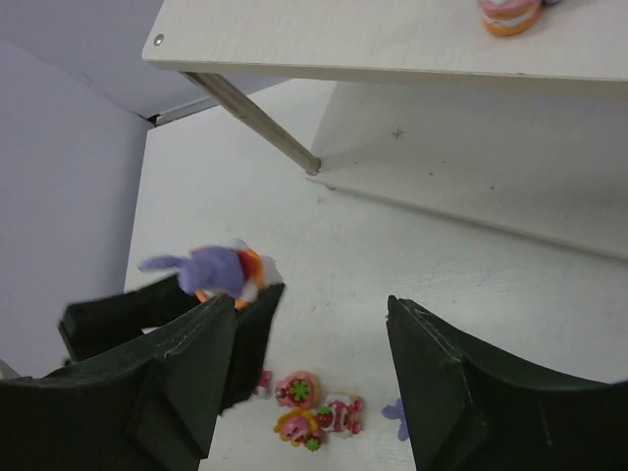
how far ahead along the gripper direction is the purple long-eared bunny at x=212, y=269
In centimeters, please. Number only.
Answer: 4.9
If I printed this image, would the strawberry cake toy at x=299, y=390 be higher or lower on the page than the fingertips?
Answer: lower
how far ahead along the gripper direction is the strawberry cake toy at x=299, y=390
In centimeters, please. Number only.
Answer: 9.1
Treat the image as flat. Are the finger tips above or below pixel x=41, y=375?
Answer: above
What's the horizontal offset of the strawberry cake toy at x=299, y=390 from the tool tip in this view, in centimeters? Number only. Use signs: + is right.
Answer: -1.3
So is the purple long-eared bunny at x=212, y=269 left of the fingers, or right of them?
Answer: left
